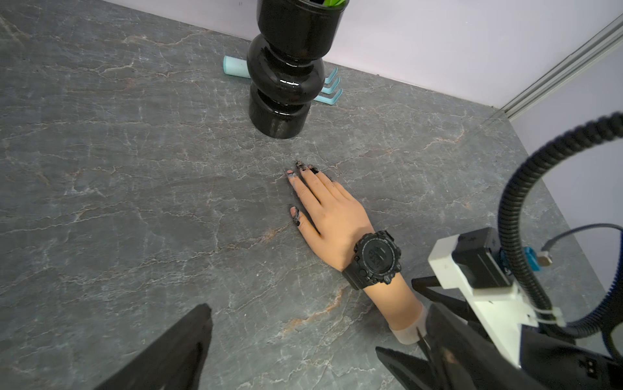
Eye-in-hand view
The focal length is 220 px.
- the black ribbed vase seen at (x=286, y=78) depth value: 265 mm
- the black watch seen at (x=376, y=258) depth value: 245 mm
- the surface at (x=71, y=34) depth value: 311 mm
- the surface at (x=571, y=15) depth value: 472 mm
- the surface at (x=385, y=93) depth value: 494 mm
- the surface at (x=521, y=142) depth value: 606 mm
